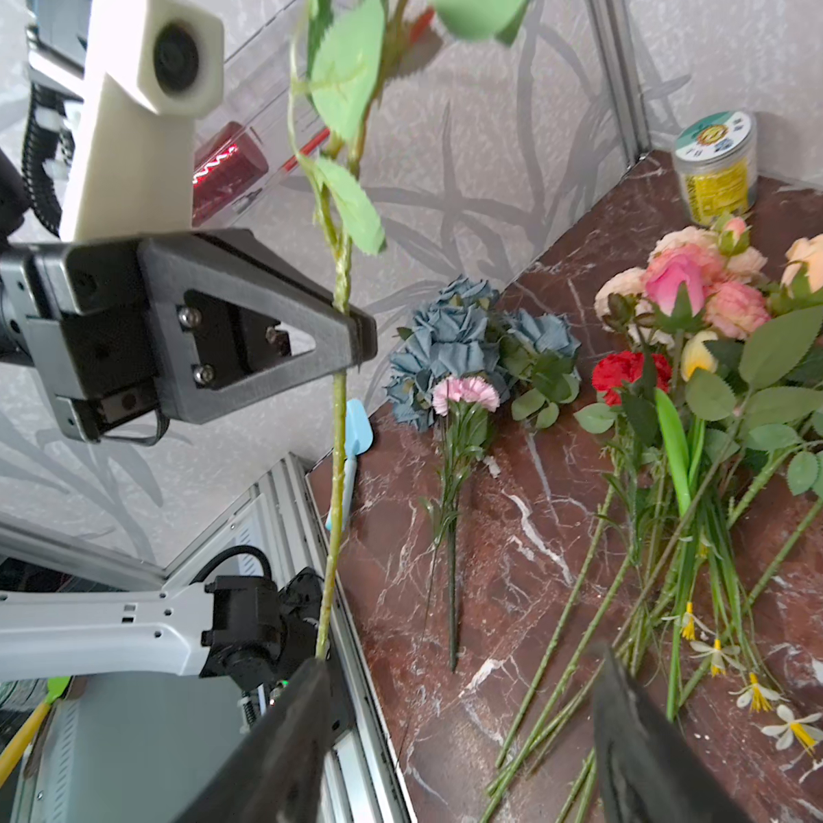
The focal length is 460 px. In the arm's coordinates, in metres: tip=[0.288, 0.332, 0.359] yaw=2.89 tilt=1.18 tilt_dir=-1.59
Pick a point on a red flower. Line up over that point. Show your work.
Red flower: pixel (625, 372)
Where the gripper would land: (689, 766)
Error right in the image ≈ 0.030 m (measured parallel to the ground, though from here the point appears left of the landing spot)
Error up in the image ≈ 0.277 m
Image right, in the arm's axes = (cos(yaw), sin(yaw)) = (cos(2.89), sin(2.89)) = (-0.969, 0.249)
Image up, in the arm's axes = (-sin(yaw), cos(yaw)) = (-0.249, -0.969)
Move = error right × image right + error up × image up = 0.030 × (-0.969, 0.249) + 0.277 × (-0.249, -0.969) = (-0.098, -0.261) m
New position = tip + move = (0.288, 0.332) + (-0.098, -0.261) = (0.190, 0.071) m
Distance to move = √((-0.098)² + (-0.261)²) = 0.279 m
Lined up before moving (within 0.02 m)? 0.279 ≥ 0.02, so no
